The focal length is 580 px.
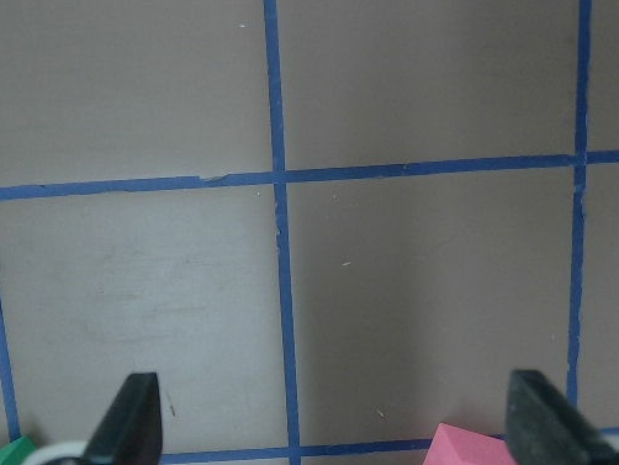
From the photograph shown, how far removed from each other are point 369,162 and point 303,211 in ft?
0.211

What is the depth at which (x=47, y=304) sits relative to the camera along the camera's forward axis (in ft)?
1.524

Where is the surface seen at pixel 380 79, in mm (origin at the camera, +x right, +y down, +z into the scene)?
(54, -117, 447)

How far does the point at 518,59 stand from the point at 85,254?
14.64 inches

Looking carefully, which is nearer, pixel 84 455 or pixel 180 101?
pixel 84 455

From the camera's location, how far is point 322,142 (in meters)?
0.453

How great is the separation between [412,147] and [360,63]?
7.6 centimetres

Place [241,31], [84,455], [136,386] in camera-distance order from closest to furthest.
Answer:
[84,455], [136,386], [241,31]

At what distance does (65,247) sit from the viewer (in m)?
0.458

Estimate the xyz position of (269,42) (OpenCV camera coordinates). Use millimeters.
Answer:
(-31, -144, 439)

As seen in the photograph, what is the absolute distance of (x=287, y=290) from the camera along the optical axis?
0.471 meters

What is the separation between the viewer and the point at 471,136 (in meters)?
0.456

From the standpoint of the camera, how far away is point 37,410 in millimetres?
479

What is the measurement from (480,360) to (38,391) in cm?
37.2

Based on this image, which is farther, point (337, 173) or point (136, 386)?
point (337, 173)

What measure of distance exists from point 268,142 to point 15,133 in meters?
0.197

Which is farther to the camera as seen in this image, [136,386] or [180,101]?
[180,101]

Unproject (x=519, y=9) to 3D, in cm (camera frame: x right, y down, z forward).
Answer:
(15.8, -16.8, 44.3)

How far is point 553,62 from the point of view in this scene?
45.0 cm

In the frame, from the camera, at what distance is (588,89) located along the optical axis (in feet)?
1.491

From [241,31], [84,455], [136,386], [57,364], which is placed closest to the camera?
[84,455]

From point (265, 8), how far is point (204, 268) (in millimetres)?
207

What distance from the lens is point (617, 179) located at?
1.530 ft
